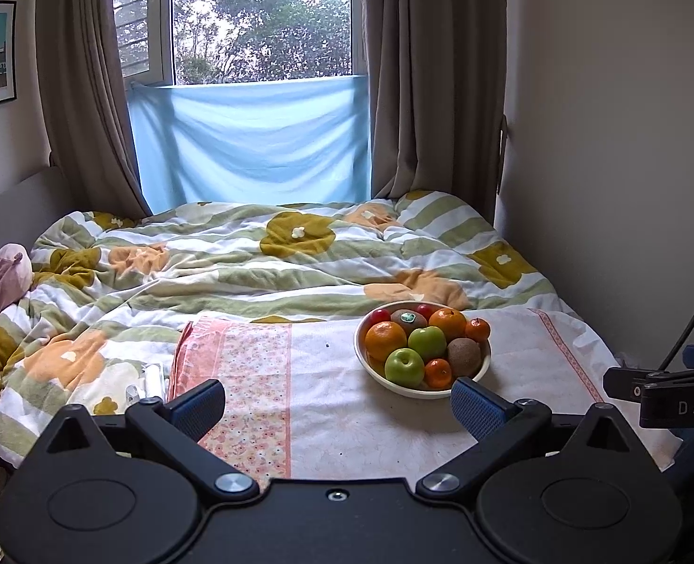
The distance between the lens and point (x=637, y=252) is 770mm.
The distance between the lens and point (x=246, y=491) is 56mm.
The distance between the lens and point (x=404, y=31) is 1107mm.
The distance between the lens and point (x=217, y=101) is 1410mm.
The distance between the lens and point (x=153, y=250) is 1110mm.
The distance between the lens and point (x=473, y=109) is 1356mm.
